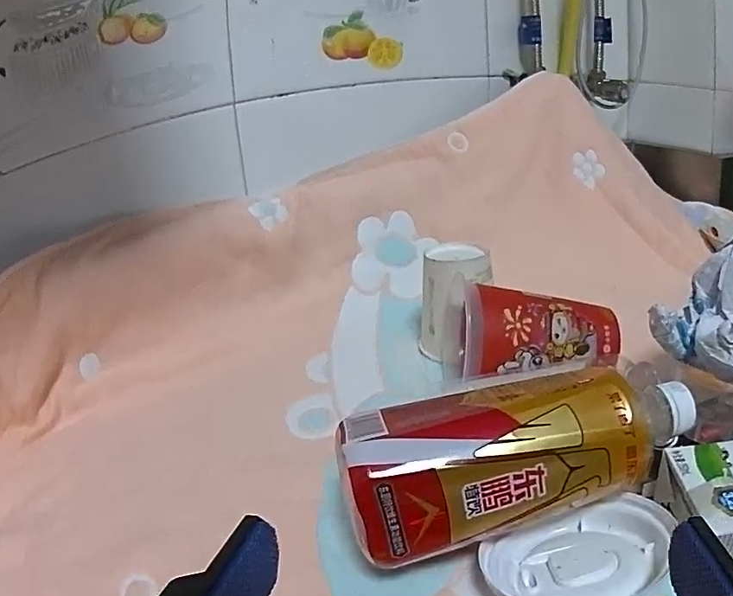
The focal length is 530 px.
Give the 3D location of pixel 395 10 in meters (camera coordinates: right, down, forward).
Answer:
(0.017, -0.325, 0.543)

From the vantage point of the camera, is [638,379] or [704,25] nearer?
[638,379]

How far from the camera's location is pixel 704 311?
26.4 centimetres

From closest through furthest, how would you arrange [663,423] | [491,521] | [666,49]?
[491,521] → [663,423] → [666,49]

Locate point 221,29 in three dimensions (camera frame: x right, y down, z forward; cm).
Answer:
(-14.9, -25.9, 45.8)

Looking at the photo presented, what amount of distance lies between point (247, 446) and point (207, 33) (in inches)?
14.70

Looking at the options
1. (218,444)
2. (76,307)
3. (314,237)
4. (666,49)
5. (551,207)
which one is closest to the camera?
(218,444)

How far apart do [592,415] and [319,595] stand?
158 millimetres

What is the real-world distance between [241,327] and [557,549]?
35.6 cm

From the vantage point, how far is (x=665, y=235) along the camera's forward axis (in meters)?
0.530

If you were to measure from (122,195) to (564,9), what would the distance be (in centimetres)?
60.3

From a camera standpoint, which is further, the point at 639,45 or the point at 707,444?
the point at 639,45

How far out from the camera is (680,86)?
0.698 m

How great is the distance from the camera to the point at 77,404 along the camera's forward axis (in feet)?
1.399

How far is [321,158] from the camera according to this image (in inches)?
21.84

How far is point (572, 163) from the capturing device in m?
0.584

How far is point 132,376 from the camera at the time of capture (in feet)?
1.475

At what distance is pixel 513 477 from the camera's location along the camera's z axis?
8.36 inches

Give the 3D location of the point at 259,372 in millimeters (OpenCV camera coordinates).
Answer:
(-93, 61, 451)

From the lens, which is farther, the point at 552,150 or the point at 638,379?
the point at 552,150

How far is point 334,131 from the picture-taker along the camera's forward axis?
1.813ft

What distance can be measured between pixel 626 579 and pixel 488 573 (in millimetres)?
65

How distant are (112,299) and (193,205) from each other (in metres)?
0.116
